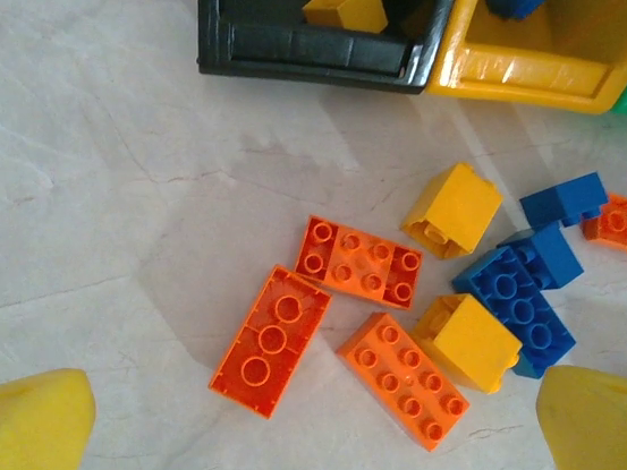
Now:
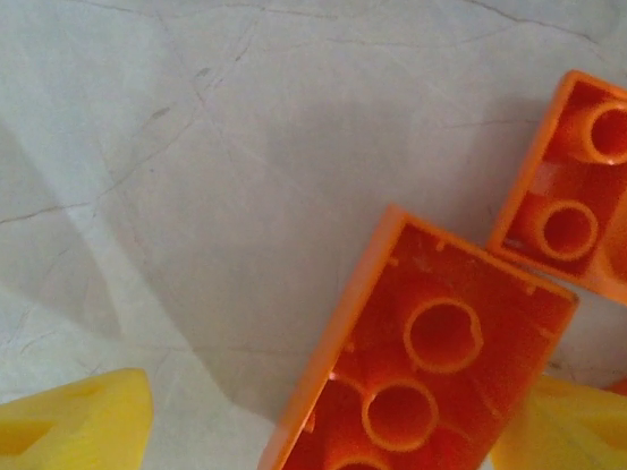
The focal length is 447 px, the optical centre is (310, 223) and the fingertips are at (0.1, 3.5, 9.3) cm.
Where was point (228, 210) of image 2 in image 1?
[193, 275]
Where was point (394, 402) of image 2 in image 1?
[270, 335]
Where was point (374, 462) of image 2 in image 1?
[262, 359]
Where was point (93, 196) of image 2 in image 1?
[131, 271]
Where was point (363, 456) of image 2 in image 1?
[257, 356]
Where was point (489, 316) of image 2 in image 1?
[303, 302]
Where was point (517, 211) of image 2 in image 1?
[299, 259]
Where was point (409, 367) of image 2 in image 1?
[276, 321]
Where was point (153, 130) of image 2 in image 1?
[160, 243]
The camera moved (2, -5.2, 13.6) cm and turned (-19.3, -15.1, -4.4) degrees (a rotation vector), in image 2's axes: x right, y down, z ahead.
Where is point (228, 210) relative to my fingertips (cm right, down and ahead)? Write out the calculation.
Match in image 1: (193, 275)
Lens distortion: small
Without the rotation = (193, 275) rotated by (19.3, 15.1, 4.4) degrees = (315, 118)
Parallax in y = 118 - 210 = -92 px
Pixels from centre = 118 - 223 = -105 px
Depth = (focal length * move down - pixels from centre * move ahead) / parallax = (447 * (-5.2) - (-105) * 13.6) / (-92) = (-2324.4 - (-1428)) / (-92) = -896.4 / (-92) = 9.7 cm
Right of the camera = (x - centre x) * depth / focal length = (228 - 310) * 9.7 / 447 = -1.8 cm
Down from the camera = (y - centre y) * depth / focal length = (210 - 223) * 9.7 / 447 = -0.3 cm
Offset = (right, down, depth) - fingertips = (-1.8, -0.3, 9.7) - (0.1, 3.5, 9.3) = (-1.9, -3.8, 0.4) cm
Between the fingers? no
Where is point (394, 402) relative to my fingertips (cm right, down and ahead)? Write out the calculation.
Match in image 1: (270, 335)
Lens distortion: small
Without the rotation = (270, 335) rotated by (19.3, 15.1, 4.4) degrees = (387, 183)
Parallax in y = 183 - 402 = -219 px
Pixels from centre = 183 - 223 = -40 px
Depth = (focal length * move down - pixels from centre * move ahead) / parallax = (447 * (-5.2) - (-40) * 13.6) / (-219) = (-2324.4 - (-544)) / (-219) = -1780.4 / (-219) = 8.1 cm
Right of the camera = (x - centre x) * depth / focal length = (394 - 310) * 8.1 / 447 = 1.5 cm
Down from the camera = (y - centre y) * depth / focal length = (402 - 223) * 8.1 / 447 = 3.2 cm
Offset = (right, down, depth) - fingertips = (1.5, 3.2, 8.1) - (0.1, 3.5, 9.3) = (1.4, -0.3, -1.2) cm
Between the fingers? yes
